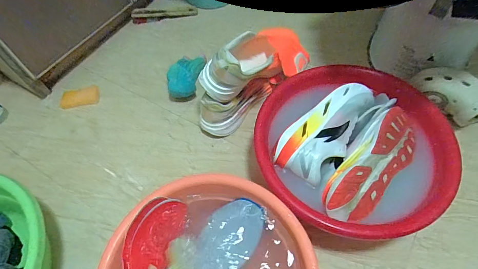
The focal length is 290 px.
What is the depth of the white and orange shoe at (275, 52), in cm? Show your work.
Edges: (198, 82), (299, 41)
Actual size across the line of sight ~ 25.1 cm
Size in pixels = sqrt((299 - 198)**2 + (82 - 41)**2) = 109 px
Depth = focal length * actual size / size in pixels = 290 * 25.1 / 109 = 66.8 cm
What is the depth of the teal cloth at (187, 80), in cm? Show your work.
Edges: (185, 57), (185, 99)
Actual size across the line of sight ~ 11.5 cm
Size in pixels = 99 - 57 = 42 px
Depth = focal length * actual size / size in pixels = 290 * 11.5 / 42 = 79.4 cm
